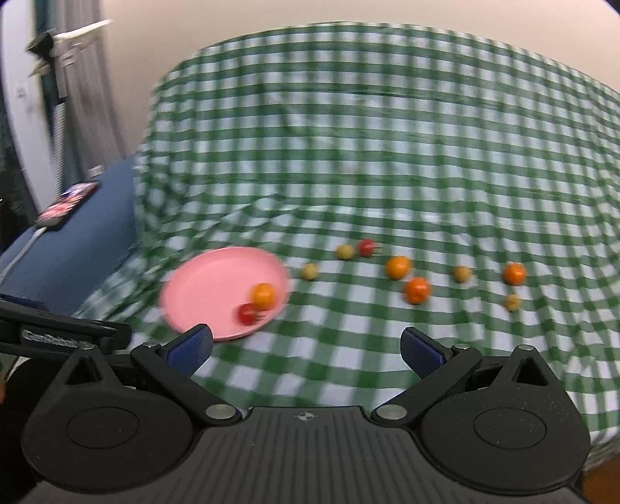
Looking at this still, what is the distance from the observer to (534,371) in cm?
6.4

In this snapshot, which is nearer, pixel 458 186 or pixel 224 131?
pixel 458 186

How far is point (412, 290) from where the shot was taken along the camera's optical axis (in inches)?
15.54

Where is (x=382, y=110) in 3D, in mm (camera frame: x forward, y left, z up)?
(605, -178, 353)

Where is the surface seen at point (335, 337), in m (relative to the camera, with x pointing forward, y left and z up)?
(0.368, -0.037, -0.101)

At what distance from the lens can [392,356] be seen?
334 mm

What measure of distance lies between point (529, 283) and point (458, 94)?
473 mm

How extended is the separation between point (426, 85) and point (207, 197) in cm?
59.7

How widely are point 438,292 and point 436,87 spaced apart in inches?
19.75

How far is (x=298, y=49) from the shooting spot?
57.8 cm

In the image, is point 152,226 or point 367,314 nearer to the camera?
point 367,314

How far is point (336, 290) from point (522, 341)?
0.976 ft

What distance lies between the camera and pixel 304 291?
1.443ft

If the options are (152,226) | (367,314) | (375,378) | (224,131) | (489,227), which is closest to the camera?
(375,378)

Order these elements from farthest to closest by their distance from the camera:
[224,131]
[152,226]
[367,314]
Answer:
[224,131] → [152,226] → [367,314]

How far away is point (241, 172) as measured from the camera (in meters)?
0.669

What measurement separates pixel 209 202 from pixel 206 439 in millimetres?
652

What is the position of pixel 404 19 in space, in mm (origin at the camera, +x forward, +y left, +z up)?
(554, -266, 654)

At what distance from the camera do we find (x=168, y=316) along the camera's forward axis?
37.1 cm

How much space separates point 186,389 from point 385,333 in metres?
0.336

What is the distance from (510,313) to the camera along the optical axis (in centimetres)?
36.1

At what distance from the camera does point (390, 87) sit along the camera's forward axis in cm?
58.5

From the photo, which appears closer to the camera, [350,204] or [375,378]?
[375,378]
